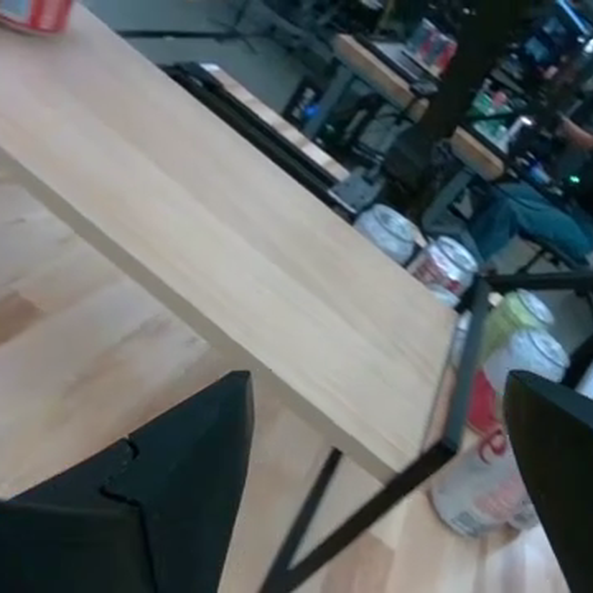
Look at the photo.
Input: If the end effector travels 0.3 m straight along where it's pointed, does it stop short of the can seen at (443, 266)? Return a boolean.
Output: True
Input: Relative to the gripper, how far over to the left or right is the can seen at (443, 266)? Report lengths in metres. A rough figure will do. Just the number. Positive means right.
Output: +0.10
